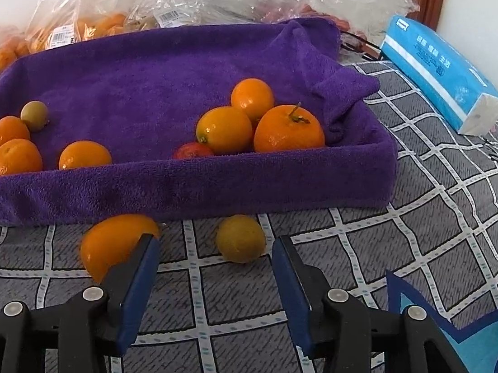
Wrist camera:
Of the oval orange fruit at (286, 127) and the purple towel-lined tray, the lower depth value goes to the oval orange fruit.
The camera is separated from the small yellow fruit at (241, 237) by thirteen centimetres.
A string stretched from the purple towel-lined tray at (136, 94) to the oval orange fruit at (286, 127) would measure fifteen centimetres.
From the small yellow fruit at (241, 237) to the blue tissue pack at (434, 67) it is twenty-seven centimetres.
